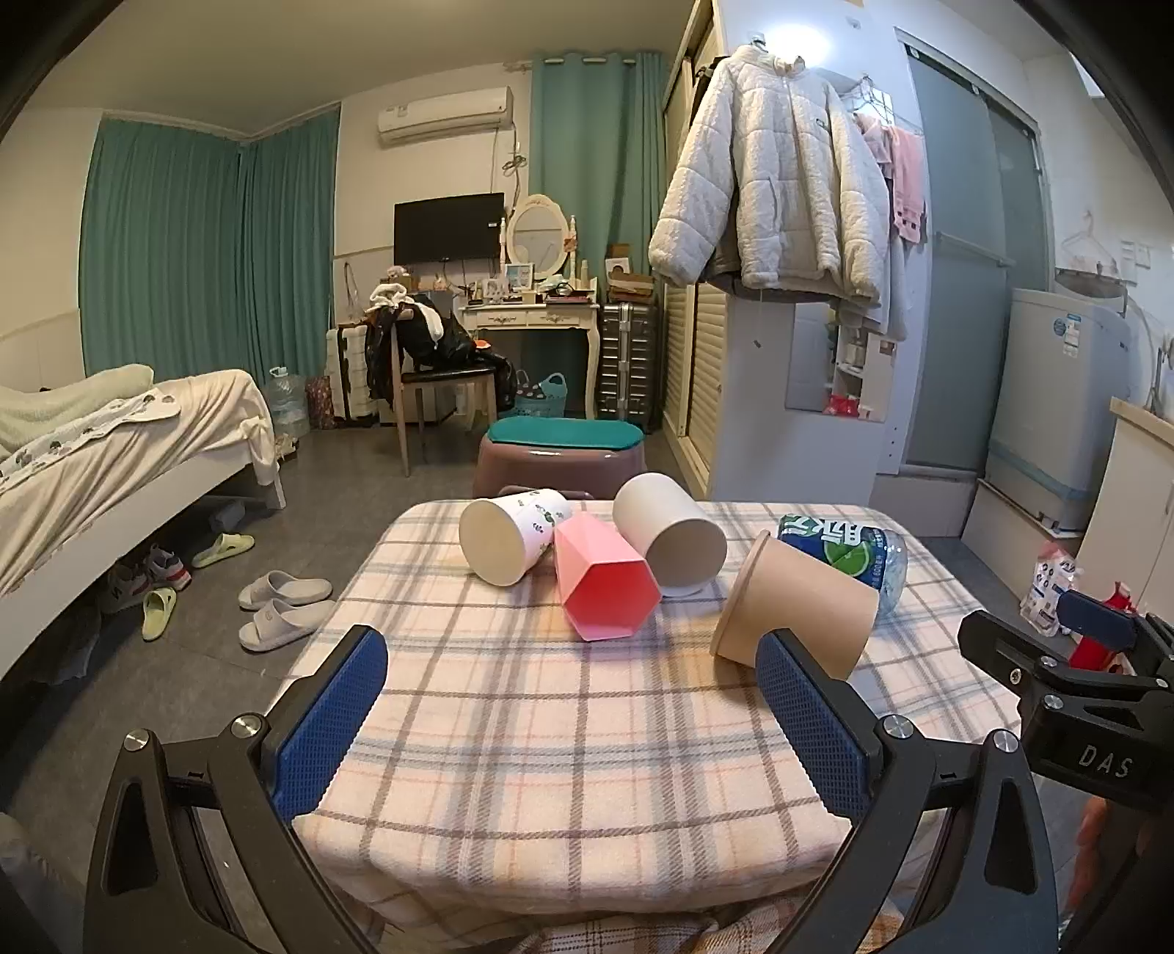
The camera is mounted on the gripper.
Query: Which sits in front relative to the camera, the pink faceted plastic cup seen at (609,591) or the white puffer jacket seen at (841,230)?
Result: pink faceted plastic cup
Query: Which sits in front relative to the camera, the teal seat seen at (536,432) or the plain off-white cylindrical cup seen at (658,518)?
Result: plain off-white cylindrical cup
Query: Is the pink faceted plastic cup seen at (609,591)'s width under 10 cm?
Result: Yes
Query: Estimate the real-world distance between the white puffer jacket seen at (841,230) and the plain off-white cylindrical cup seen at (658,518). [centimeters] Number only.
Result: 103.7
